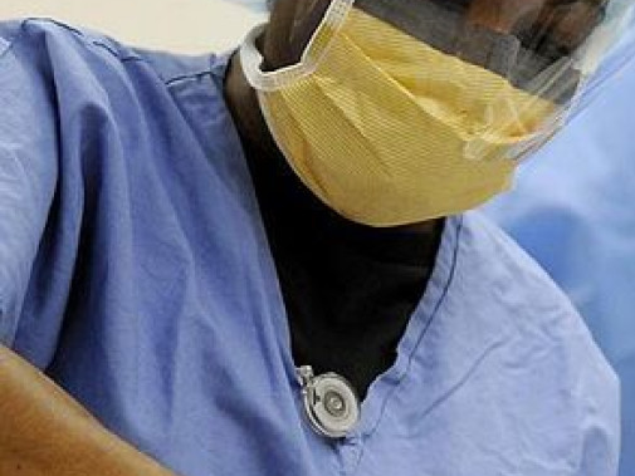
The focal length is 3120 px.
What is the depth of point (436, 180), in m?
1.667
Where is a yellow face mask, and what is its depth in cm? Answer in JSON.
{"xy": [396, 123], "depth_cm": 165.0}
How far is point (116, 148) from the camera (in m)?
1.601
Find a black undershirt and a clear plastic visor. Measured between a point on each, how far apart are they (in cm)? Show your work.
Black undershirt: at (340, 276), depth ≈ 170.1 cm
Clear plastic visor: at (450, 15), depth ≈ 163.1 cm
Offset in the image plane ≈ 14.6 cm
Depth offset = 170.1 - 163.1 = 7.0 cm
Total distance = √(offset in the image plane² + depth offset²) = √(14.6² + 7.0²) = 16.2 cm
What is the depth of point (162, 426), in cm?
159.0
